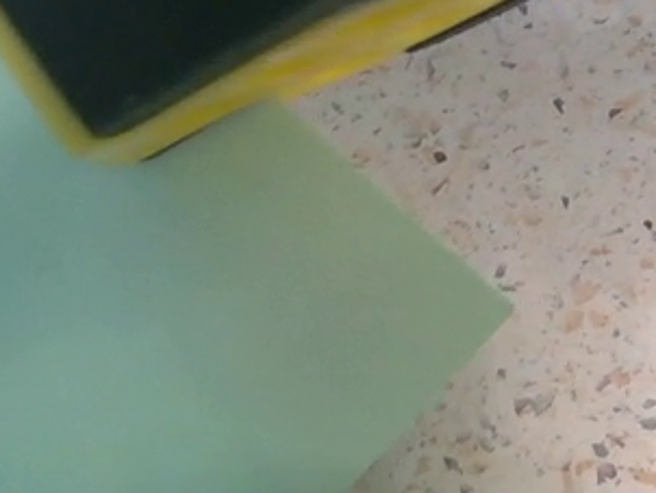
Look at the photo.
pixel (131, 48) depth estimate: 2.3 in.
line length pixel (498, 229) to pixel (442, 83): 1.1 in.
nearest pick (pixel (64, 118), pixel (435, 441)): Pixel (64, 118).
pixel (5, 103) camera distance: 5.7 in.
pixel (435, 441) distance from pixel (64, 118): 3.7 in.
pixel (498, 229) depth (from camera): 5.8 in.
